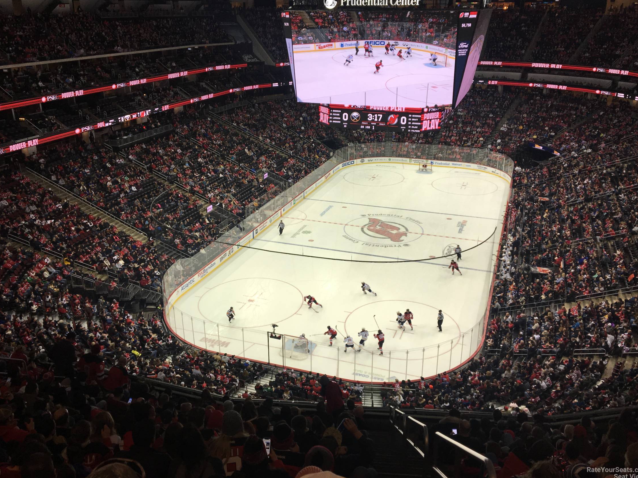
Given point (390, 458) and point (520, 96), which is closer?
point (390, 458)

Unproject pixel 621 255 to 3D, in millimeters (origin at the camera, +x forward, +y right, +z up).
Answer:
(23031, 12892, -724)

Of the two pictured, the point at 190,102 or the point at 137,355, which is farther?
the point at 190,102

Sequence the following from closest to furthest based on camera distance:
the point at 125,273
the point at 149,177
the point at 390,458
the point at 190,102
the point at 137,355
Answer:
the point at 390,458
the point at 137,355
the point at 125,273
the point at 149,177
the point at 190,102

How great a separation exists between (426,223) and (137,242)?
17081 mm

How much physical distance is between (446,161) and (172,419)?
1634 inches

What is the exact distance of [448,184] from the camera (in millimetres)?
41116

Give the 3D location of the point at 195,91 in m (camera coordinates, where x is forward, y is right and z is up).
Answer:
(42.61, -9.75, 11.64)

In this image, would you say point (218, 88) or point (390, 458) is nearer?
point (390, 458)

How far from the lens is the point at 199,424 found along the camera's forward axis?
5.69m

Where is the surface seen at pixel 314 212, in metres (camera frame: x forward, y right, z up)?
(35.92, -0.28, 1.77)

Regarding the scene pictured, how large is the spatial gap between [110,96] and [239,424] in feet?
123

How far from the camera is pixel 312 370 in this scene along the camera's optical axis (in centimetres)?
1908

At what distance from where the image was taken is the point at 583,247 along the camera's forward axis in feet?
81.3

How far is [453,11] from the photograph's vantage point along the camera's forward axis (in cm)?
3055

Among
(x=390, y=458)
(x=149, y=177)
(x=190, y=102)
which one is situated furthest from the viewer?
(x=190, y=102)

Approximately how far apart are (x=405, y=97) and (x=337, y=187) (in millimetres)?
9634

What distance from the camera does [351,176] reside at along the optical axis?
143 feet

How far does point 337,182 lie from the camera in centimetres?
4198

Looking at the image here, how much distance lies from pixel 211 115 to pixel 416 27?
18549mm

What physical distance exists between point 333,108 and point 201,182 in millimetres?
9646

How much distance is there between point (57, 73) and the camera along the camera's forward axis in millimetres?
32450

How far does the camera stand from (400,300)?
24644 mm
